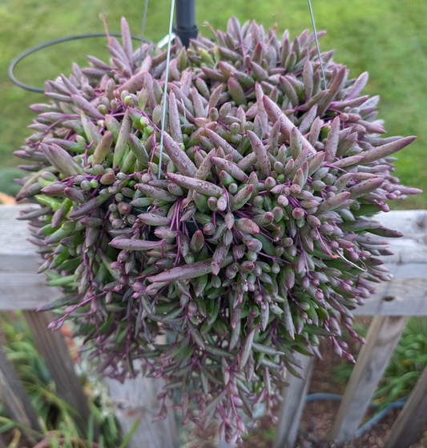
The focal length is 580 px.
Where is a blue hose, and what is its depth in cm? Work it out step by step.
Location: (373, 405)
Edges: (305, 398), (401, 407)
Size in pixels = sqrt((401 - 305)**2 + (407 - 398)**2) = 96 px
Actual size ~ 17.4 cm
Depth = focal length * actual size / size in pixels = 580 * 17.4 / 96 = 105.1 cm
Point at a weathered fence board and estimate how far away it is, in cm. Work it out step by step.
Location: (367, 374)
Edges: (338, 441), (392, 318)
Size in pixels = sqrt((392 - 338)**2 + (441 - 318)**2) = 134 px
Actual size ~ 19.6 cm
Depth = focal length * actual size / size in pixels = 580 * 19.6 / 134 = 84.8 cm
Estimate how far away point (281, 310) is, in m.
0.577
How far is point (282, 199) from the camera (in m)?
0.542
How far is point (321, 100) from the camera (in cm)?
61.6
